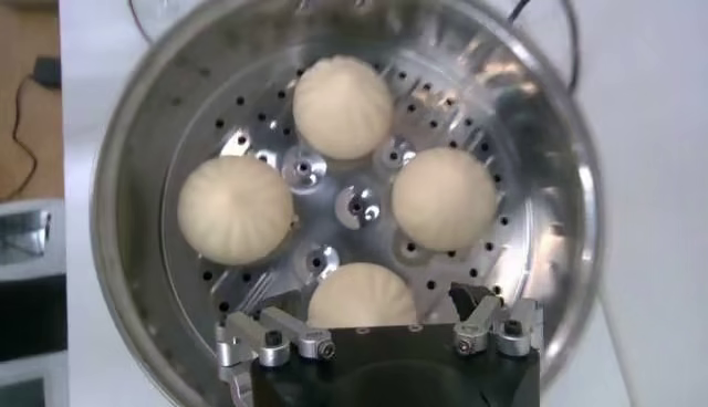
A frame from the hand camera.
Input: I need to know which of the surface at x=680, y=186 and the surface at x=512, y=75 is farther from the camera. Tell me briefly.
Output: Farther: the surface at x=680, y=186
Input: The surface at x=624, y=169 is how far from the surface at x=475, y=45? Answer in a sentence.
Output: The distance is about 34.8 cm.
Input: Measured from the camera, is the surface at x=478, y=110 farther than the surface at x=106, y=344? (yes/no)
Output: no
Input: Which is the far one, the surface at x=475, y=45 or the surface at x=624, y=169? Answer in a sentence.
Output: My answer is the surface at x=624, y=169.
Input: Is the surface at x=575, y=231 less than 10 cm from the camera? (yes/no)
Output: no
